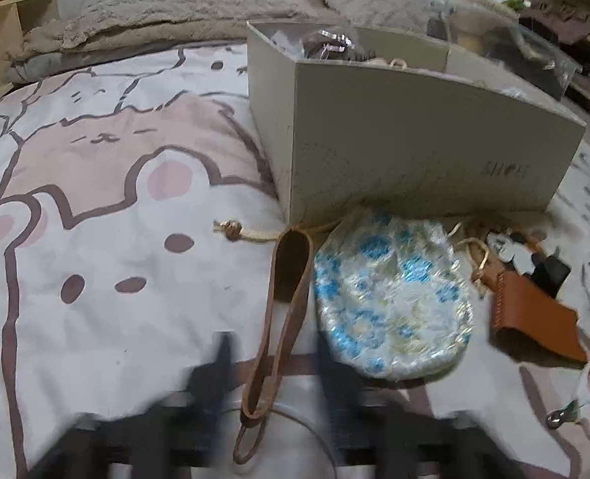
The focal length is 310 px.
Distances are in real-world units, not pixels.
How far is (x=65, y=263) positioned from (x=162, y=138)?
18.4 centimetres

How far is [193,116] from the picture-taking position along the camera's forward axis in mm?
333

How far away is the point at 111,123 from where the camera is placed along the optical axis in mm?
319

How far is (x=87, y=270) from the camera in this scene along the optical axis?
167 mm

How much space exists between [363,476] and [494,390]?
90 millimetres

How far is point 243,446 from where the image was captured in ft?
0.366

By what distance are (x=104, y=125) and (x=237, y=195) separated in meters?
0.239

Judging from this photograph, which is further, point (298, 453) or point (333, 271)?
point (333, 271)

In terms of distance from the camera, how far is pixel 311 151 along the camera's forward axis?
16.7 centimetres

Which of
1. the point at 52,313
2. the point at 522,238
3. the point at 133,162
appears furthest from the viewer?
the point at 133,162

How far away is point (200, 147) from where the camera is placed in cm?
28.5

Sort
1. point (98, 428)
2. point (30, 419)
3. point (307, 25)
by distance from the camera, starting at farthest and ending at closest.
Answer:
point (307, 25) > point (30, 419) > point (98, 428)

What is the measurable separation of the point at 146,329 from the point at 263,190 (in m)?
0.137

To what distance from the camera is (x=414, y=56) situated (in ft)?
1.206

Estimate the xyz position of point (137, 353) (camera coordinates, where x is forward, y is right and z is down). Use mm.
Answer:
(135, -81, 58)

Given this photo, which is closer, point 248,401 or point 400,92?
point 248,401

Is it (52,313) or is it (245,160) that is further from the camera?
(245,160)

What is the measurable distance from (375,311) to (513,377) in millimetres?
101

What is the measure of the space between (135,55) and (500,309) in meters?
0.829

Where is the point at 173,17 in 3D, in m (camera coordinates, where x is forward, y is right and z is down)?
(0.563, -0.281, -0.555)

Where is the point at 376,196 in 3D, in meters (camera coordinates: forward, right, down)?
(0.200, 0.055, -0.029)

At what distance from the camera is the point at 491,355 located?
0.484ft

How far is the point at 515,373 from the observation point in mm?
137
